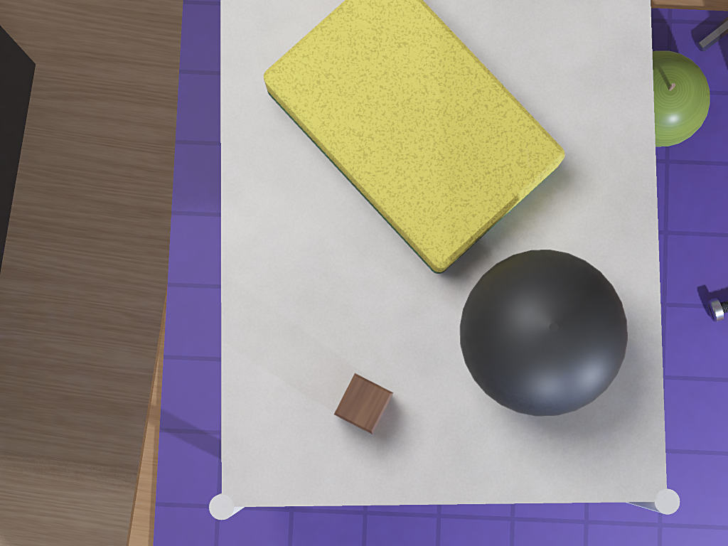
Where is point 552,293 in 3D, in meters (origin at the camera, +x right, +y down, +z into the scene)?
(0.071, 0.008, 0.556)

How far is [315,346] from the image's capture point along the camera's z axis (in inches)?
24.33

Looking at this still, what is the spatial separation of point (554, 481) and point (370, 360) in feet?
0.30

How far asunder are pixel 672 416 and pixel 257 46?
0.46 m

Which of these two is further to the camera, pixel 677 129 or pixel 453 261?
pixel 677 129

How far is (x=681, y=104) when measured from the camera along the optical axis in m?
0.93

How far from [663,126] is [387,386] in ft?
1.30

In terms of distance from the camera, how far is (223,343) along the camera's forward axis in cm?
61.8

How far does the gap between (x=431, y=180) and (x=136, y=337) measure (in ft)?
3.71

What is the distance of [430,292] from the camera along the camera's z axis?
2.035 feet

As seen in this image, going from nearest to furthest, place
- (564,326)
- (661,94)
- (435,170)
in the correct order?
(564,326) → (435,170) → (661,94)

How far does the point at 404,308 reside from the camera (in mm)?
619

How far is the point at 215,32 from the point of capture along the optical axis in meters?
1.00

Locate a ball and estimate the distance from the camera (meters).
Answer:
(543, 333), 0.552 meters

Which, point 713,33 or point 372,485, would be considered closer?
point 372,485

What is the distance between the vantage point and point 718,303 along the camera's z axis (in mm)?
962

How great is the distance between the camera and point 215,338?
0.97 metres

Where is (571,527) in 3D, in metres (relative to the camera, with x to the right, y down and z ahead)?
(0.137, 0.167, 0.961)
